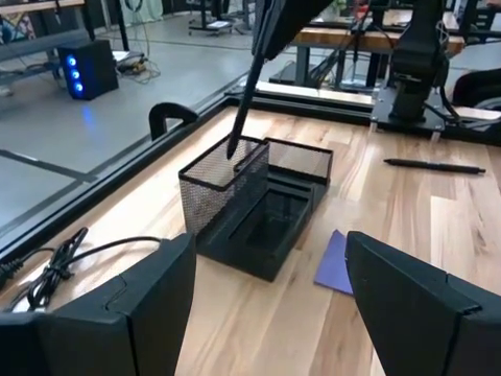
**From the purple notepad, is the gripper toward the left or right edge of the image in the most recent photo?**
Left.

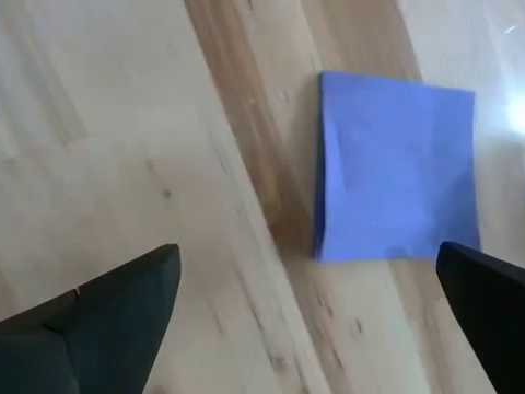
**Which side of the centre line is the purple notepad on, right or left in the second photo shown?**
Right.

